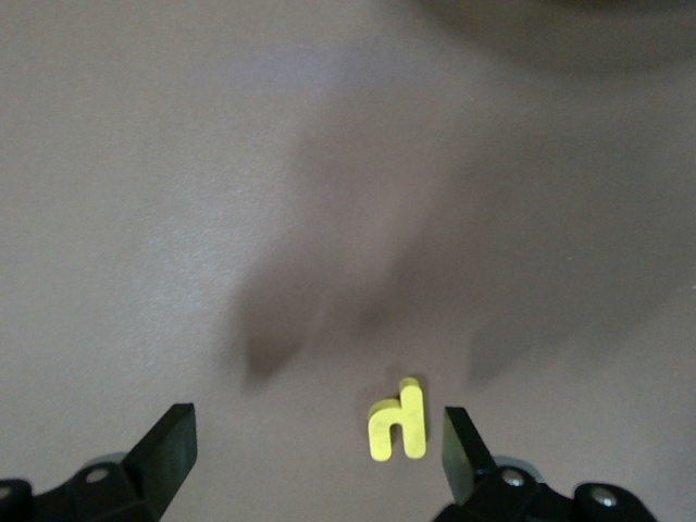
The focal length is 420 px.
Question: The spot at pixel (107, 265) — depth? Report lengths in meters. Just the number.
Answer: 0.171

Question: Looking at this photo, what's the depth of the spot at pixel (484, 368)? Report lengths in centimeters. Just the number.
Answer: 17.5

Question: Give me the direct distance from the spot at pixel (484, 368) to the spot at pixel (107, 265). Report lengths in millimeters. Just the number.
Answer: 161

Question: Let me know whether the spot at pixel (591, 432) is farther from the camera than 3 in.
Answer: Yes

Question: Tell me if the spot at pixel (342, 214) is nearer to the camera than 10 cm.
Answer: No

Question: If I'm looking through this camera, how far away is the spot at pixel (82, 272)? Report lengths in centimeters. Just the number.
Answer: 17.2

